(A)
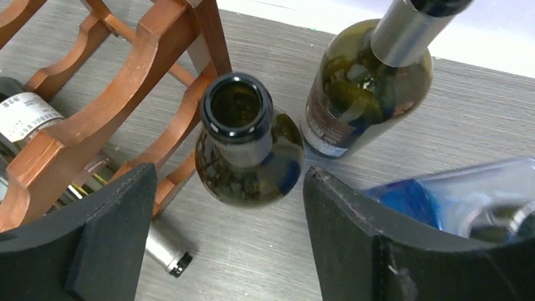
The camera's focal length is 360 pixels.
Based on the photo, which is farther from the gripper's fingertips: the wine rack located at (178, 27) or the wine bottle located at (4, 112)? The wine bottle
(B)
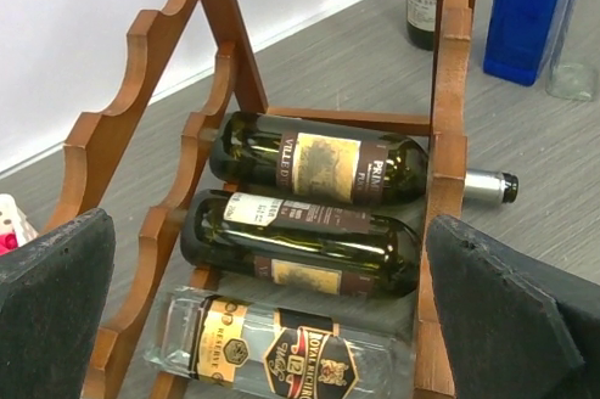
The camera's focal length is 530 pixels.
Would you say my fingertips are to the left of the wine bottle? Yes
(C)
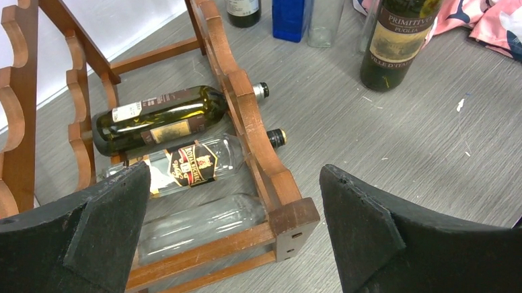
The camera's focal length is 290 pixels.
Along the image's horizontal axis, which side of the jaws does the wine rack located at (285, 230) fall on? Right
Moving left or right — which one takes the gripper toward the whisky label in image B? Right
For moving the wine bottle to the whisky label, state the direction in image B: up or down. Down
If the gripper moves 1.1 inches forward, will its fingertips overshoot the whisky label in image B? No
